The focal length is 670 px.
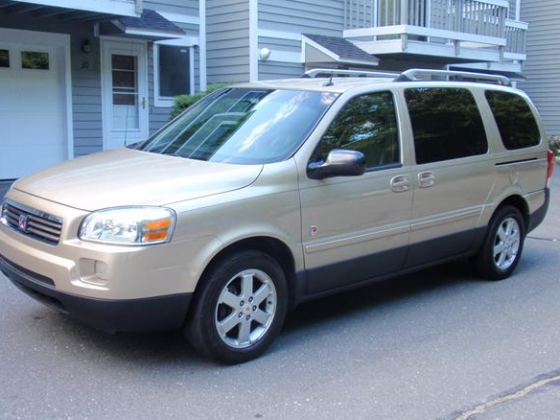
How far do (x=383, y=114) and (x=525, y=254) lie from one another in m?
3.35

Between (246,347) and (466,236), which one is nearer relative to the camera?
(246,347)

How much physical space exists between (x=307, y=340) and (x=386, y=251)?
0.96 meters

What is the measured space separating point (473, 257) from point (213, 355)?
3.14m

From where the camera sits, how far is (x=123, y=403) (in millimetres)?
3846

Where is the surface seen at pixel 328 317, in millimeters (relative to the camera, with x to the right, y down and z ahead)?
(386, 861, 5331)

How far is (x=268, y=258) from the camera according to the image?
4.41 m

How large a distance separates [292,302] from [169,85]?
9344 mm

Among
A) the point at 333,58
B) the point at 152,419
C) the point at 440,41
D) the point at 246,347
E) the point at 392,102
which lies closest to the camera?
the point at 152,419

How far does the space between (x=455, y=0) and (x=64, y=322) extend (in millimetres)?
13637

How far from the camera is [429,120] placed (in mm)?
5546

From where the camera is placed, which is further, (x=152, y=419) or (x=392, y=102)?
(x=392, y=102)

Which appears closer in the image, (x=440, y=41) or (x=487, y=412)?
(x=487, y=412)

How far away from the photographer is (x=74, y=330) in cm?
484

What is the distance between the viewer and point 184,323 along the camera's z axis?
4.18 meters

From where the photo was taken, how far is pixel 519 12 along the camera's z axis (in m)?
21.2

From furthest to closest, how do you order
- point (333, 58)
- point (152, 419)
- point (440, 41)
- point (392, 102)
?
point (440, 41)
point (333, 58)
point (392, 102)
point (152, 419)

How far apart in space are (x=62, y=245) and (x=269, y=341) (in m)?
1.50

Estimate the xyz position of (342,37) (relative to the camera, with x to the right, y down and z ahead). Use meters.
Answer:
(1.46, -3.99, 15.43)

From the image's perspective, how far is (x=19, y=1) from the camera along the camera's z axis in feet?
30.9

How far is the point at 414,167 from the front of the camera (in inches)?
210

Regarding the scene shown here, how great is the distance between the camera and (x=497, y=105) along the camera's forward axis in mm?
6349

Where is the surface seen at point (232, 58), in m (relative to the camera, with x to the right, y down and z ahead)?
(-0.98, -3.14, 13.73)
